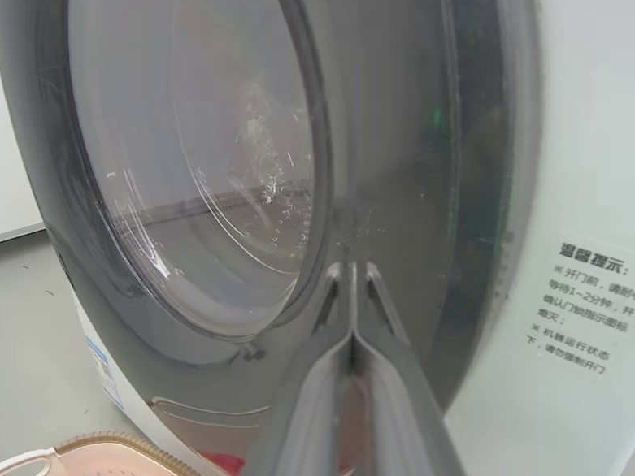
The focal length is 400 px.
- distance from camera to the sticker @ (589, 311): 12.8 centimetres
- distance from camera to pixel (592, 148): 11.7 centimetres
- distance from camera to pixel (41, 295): 92.7 centimetres
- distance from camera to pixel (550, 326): 13.7 centimetres
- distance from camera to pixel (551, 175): 12.4 centimetres
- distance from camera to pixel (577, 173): 12.0 centimetres
